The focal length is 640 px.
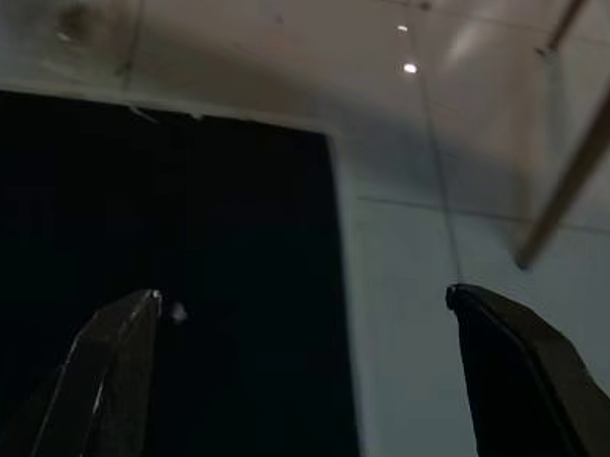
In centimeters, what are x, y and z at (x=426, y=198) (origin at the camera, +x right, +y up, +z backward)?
(19.1, 4.8, -103.3)

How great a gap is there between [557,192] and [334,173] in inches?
12.69

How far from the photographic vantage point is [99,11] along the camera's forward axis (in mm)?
1076

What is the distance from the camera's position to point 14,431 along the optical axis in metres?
0.08

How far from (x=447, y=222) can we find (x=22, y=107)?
0.67m

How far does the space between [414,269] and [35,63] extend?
663 mm

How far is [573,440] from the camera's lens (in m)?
0.07

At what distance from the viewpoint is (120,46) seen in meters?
1.04

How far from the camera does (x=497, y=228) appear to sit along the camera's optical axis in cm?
103.9

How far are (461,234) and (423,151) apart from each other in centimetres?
16.6

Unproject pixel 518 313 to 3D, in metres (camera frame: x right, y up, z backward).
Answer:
(0.031, -0.013, -0.098)

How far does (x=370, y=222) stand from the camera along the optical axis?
0.97 meters

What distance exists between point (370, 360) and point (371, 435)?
0.10m

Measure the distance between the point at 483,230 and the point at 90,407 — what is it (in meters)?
1.00

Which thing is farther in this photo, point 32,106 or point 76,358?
point 32,106

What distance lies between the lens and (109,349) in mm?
84

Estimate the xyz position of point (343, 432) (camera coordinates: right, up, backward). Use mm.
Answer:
(46, -249, -791)

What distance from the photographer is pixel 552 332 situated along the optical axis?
93mm

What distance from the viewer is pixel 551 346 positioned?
0.09 m
